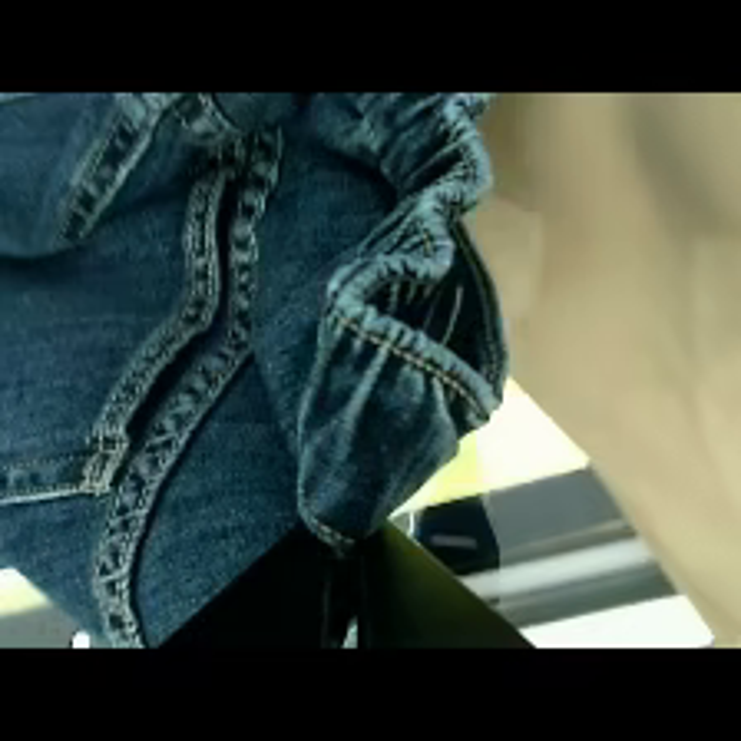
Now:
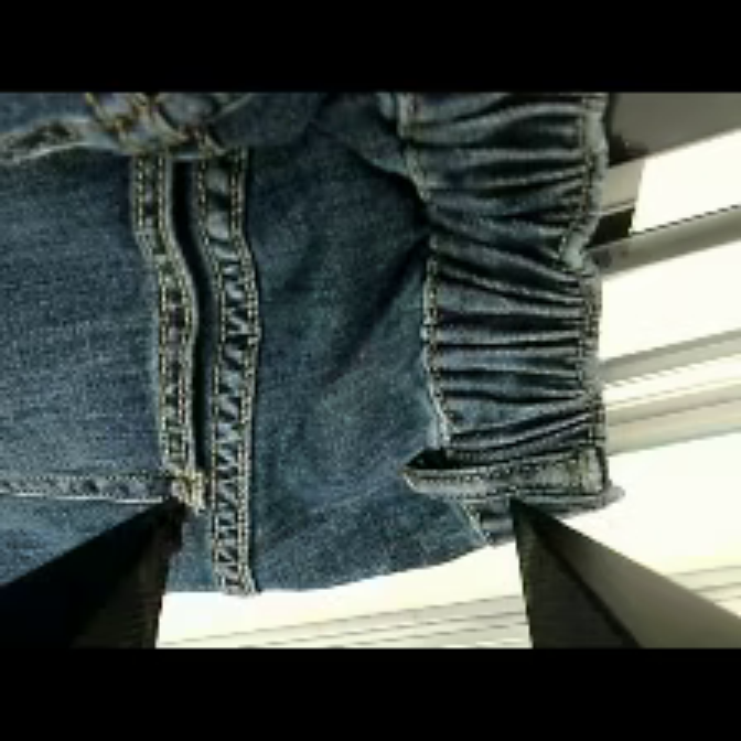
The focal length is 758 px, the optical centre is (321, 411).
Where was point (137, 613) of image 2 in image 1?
on the gripper
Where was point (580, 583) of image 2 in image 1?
on the gripper
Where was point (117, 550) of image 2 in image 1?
on the gripper
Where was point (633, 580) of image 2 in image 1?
on the gripper
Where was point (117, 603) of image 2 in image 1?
on the gripper
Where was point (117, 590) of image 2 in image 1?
on the gripper
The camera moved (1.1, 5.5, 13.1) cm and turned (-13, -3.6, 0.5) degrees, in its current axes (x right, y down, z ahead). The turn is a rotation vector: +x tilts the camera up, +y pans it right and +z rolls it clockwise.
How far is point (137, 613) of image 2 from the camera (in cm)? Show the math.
Match in image 1: it moves with the camera, so can't triangulate
Depth by eye: about 14.1 cm
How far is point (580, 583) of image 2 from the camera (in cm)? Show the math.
Match in image 1: it moves with the camera, so can't triangulate
Depth by eye: about 12.9 cm
